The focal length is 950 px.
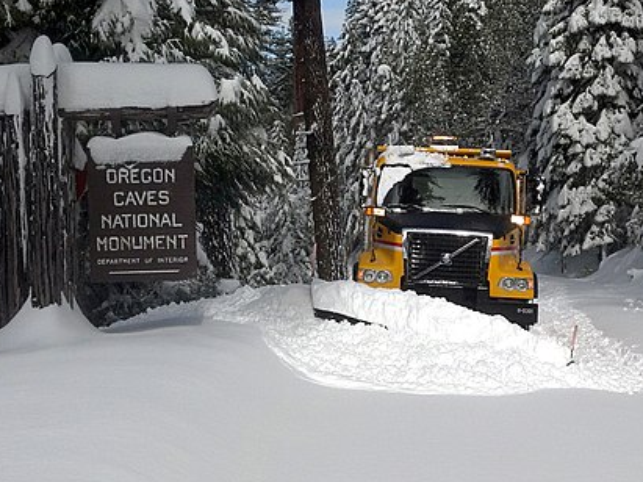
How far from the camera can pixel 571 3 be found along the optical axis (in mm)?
28207

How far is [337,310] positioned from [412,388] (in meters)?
3.53

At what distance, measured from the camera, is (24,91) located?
8112 millimetres

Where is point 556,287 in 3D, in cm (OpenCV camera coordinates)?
(614, 120, 2497)

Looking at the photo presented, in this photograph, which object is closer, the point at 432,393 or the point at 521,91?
the point at 432,393

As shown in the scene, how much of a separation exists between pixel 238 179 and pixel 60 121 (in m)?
5.49

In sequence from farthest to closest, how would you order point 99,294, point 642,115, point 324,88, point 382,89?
point 382,89, point 642,115, point 324,88, point 99,294

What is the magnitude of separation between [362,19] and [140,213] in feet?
147

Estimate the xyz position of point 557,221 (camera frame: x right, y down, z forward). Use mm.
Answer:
(7134, -594, 28736)

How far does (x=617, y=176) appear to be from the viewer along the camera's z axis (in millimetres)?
23534

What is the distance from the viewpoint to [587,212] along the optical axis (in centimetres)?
2800

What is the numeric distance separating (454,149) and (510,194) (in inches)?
44.5

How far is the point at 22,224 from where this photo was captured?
8.20 meters

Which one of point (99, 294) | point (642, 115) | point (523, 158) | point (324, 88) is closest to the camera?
point (99, 294)

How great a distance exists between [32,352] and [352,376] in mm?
2874

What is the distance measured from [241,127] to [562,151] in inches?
711

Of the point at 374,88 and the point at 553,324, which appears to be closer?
the point at 553,324

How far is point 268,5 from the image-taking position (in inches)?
746

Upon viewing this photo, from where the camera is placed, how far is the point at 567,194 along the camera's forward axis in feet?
93.7

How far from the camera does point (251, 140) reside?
13.3 meters

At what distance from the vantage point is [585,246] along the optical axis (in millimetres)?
28310

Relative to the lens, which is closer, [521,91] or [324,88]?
[324,88]

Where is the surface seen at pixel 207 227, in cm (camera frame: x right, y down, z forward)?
(-176, -21, 1460)
